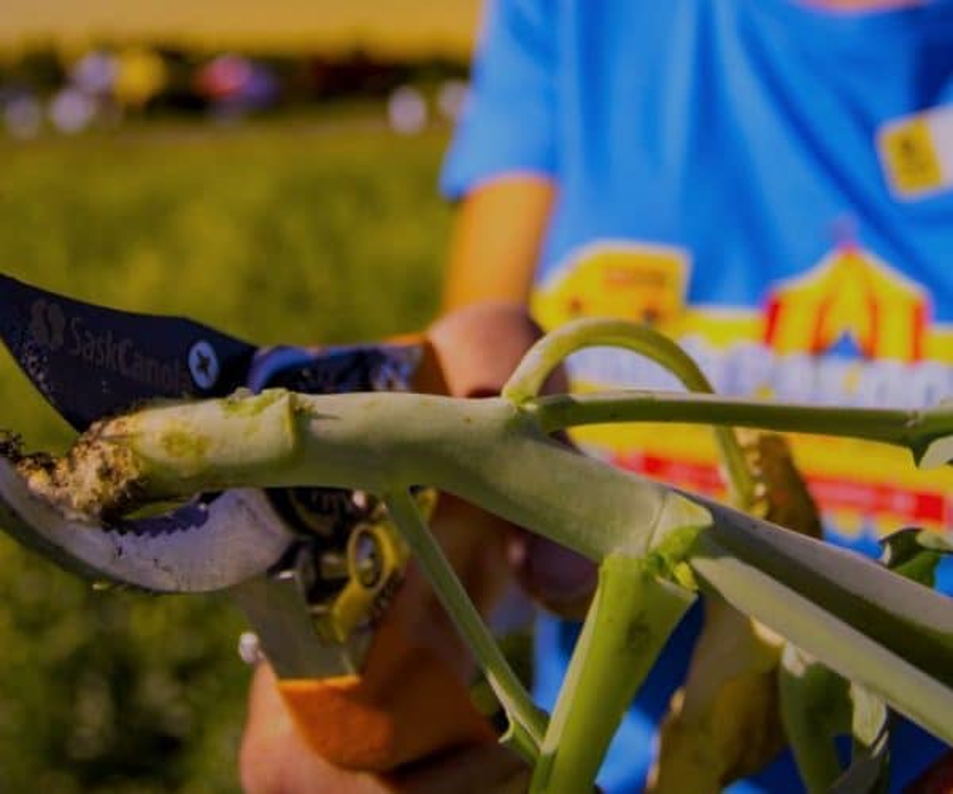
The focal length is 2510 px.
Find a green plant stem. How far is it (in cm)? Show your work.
Location: (744, 415)
Edge pixels: (531, 405), (950, 427)
Apparent size = sqrt((950 - 531)**2 + (427 - 405)**2) = 420 px
Real size ~ 8.4 cm
Depth = focal length * real size / apparent size = 2510 * 8.4 / 420 = 50.2 cm
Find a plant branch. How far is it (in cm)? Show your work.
Location: (470, 624)
Edge pixels: (394, 491), (537, 755)
Apparent size = sqrt((537 - 394)**2 + (755 - 491)**2) = 300 px
Real size ~ 5.9 cm
Depth = focal length * real size / apparent size = 2510 * 5.9 / 300 = 49.4 cm
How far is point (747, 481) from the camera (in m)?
0.592
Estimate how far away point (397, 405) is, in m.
0.480
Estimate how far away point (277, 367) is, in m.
0.561
